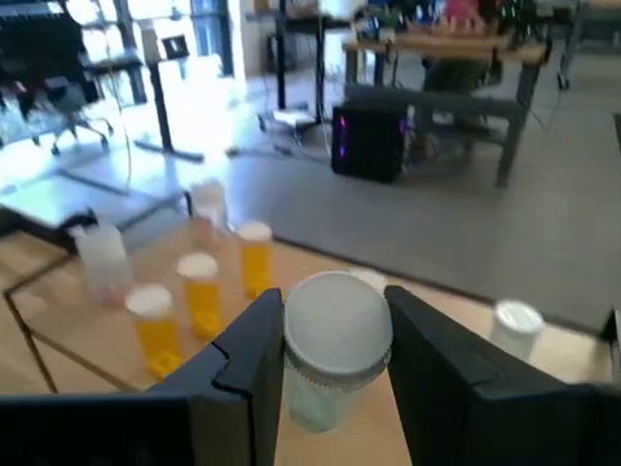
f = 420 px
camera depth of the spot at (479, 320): 318mm
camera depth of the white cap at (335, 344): 91mm
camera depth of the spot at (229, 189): 2785mm
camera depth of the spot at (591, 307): 1812mm
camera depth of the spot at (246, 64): 4721mm
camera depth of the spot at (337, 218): 2465mm
